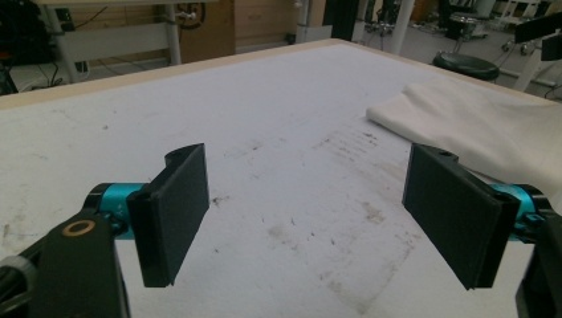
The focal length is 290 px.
Between the surface at x=553, y=163 and the surface at x=202, y=294, the one lying at greater depth is the surface at x=553, y=163.
The surface at x=369, y=253 sits 185mm from the camera.
The estimated depth of the surface at x=548, y=84 from the camera is 2585mm.
Relative to the camera, the surface at x=487, y=263 sits at a depth of 71mm.
Of the pair the surface at x=183, y=119 and the surface at x=294, y=167, the one farther out is the surface at x=183, y=119.
